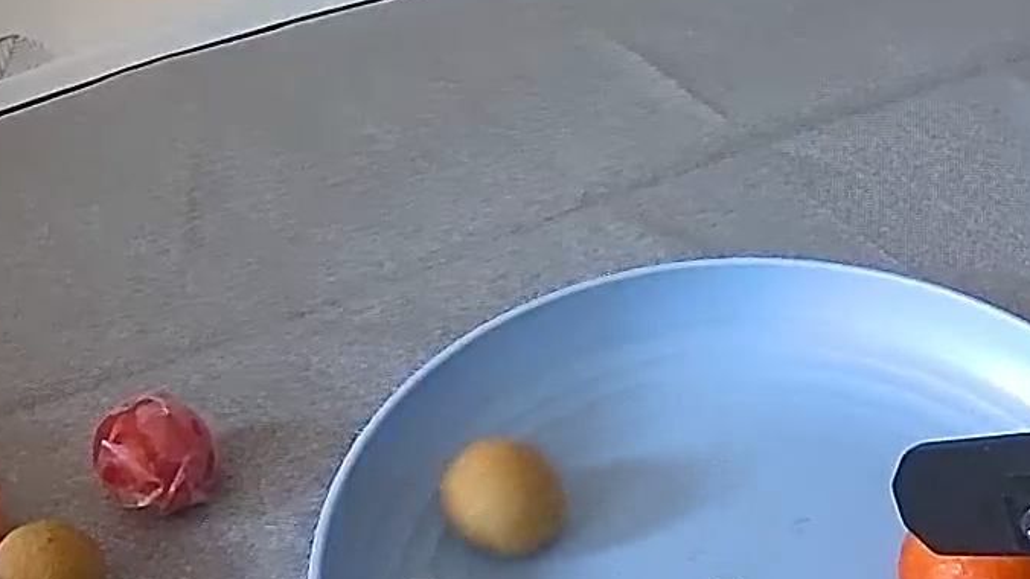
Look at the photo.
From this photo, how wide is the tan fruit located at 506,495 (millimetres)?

Approx. 29 mm

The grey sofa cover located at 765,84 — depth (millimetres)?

Approx. 439 mm

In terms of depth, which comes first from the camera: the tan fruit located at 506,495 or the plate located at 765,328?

The tan fruit

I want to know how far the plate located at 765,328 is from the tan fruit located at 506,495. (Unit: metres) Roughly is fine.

Approx. 0.09 m

